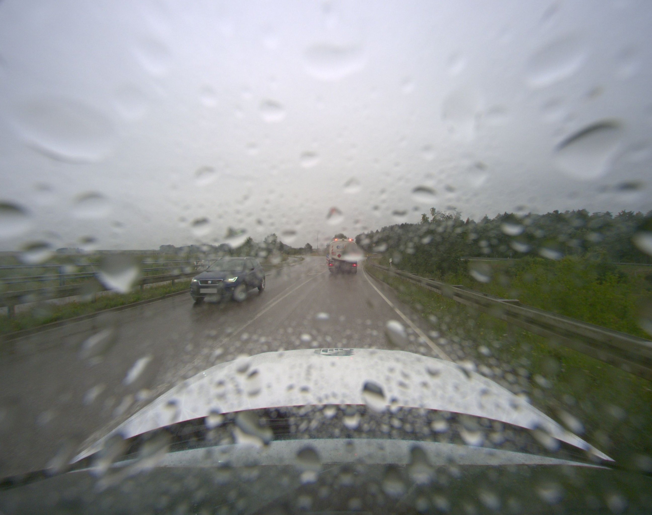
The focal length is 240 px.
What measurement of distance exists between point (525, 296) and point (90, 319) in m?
11.5

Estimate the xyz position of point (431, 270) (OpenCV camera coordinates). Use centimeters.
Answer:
(726, 102, 1763)

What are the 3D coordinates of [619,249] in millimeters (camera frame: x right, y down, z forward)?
(86846, -1843, 73301)

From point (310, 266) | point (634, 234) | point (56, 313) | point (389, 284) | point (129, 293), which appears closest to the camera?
point (56, 313)

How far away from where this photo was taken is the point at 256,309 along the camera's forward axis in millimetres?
7121

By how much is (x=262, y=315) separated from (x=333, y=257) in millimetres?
14619

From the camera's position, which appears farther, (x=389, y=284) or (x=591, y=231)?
(x=591, y=231)

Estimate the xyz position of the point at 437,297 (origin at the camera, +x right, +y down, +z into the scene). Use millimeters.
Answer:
(3459, 1336, 7882)

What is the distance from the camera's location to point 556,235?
249 ft

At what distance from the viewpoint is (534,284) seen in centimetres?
781

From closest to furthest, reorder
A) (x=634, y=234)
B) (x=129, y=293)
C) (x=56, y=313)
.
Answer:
(x=56, y=313) → (x=129, y=293) → (x=634, y=234)

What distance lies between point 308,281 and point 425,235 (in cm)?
948

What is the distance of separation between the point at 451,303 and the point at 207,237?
13.0 meters

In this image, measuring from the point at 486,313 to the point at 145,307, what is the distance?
32.8 ft

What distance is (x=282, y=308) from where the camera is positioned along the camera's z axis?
7123 mm

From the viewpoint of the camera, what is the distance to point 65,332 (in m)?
5.95

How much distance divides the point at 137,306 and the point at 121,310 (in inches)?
18.9

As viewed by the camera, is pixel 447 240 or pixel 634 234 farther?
pixel 634 234

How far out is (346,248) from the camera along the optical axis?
67.9 feet

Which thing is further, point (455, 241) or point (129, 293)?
point (455, 241)

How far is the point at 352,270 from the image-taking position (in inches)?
807

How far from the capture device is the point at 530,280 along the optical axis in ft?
22.6

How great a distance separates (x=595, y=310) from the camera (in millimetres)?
5392
